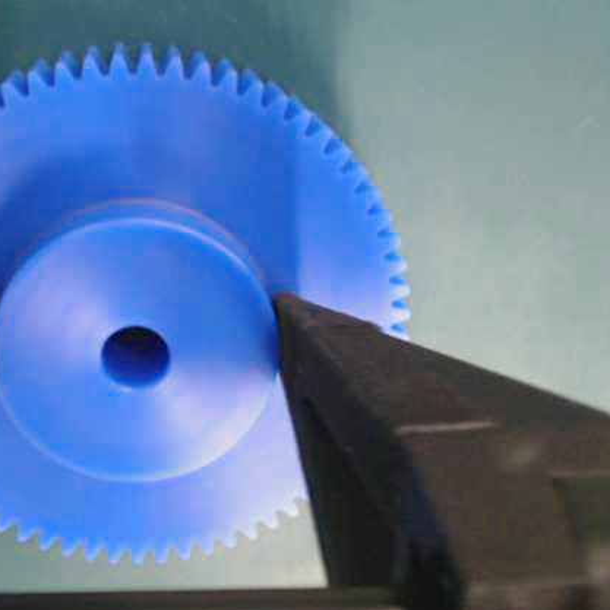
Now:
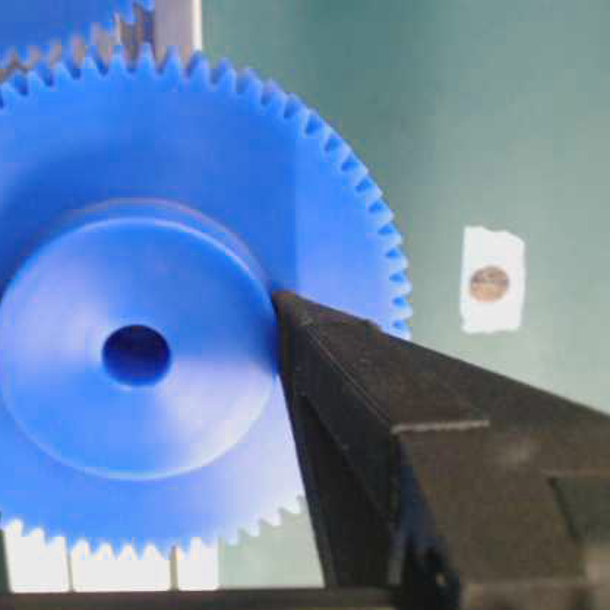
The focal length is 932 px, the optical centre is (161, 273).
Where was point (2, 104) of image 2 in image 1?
moved
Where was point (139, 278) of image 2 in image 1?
moved
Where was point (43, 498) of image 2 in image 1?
moved
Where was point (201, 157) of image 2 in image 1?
moved
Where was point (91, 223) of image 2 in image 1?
moved
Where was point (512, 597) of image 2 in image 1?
on the gripper
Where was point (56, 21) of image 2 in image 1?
out of view
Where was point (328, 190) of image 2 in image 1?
moved
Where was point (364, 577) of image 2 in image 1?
on the gripper
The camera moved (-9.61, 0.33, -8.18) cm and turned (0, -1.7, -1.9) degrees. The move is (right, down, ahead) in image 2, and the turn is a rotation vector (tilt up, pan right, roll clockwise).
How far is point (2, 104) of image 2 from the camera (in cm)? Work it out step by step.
In image 1: it moved, so can't triangulate
Depth by eye ≈ 15.7 cm
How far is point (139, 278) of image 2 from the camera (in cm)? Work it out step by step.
In image 1: it moved, so can't triangulate
Depth by eye ≈ 15.0 cm
